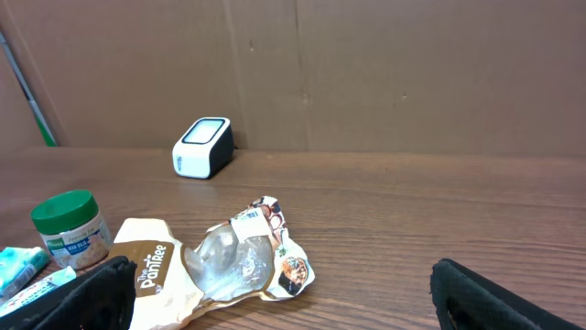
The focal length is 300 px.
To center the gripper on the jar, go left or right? left
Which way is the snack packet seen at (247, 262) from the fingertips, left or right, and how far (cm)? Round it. 5cm to the left
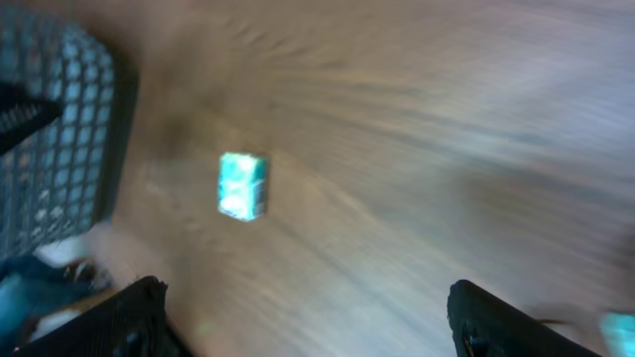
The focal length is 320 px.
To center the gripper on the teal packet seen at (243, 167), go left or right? left
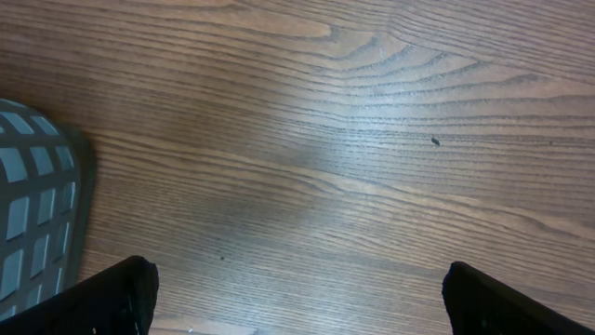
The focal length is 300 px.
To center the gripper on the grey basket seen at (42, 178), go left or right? left
